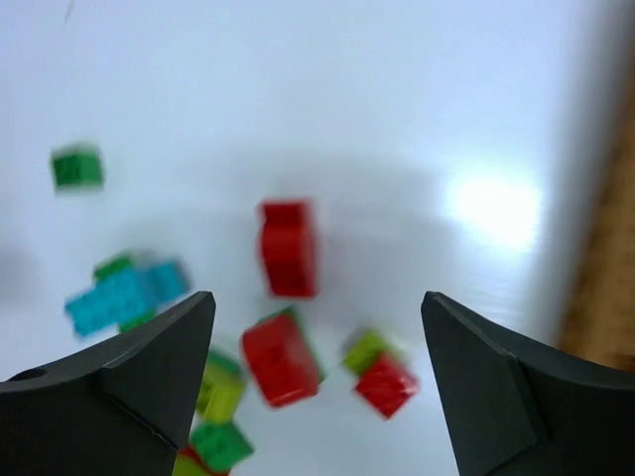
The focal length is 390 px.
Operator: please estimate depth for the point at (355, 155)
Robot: 11.1 inches.
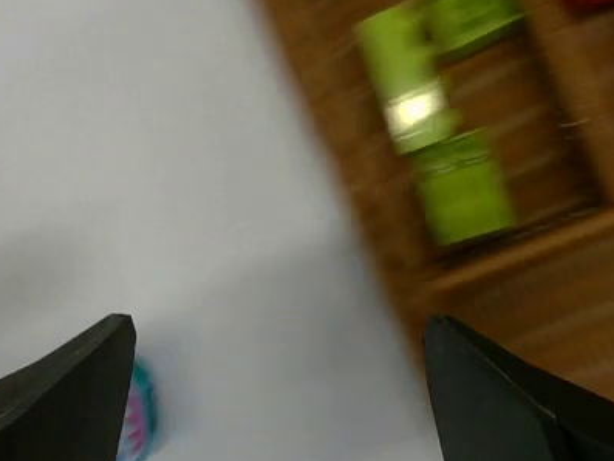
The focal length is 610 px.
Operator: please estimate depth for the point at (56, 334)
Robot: 15.4 inches.
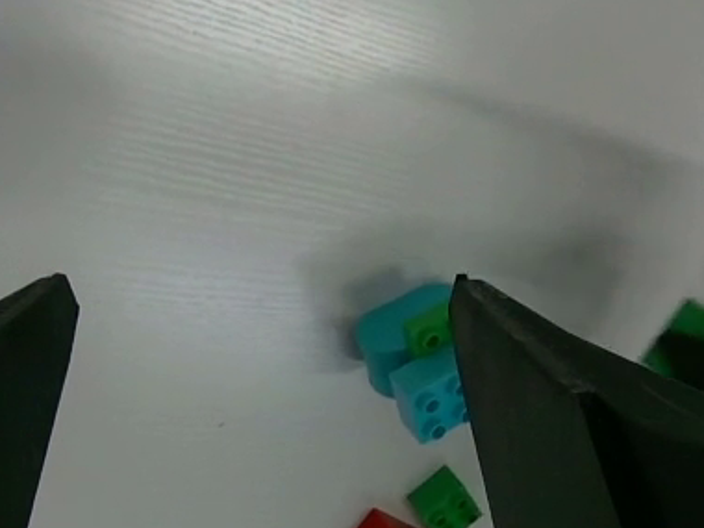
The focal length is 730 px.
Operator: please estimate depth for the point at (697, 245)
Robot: 19.1 inches.
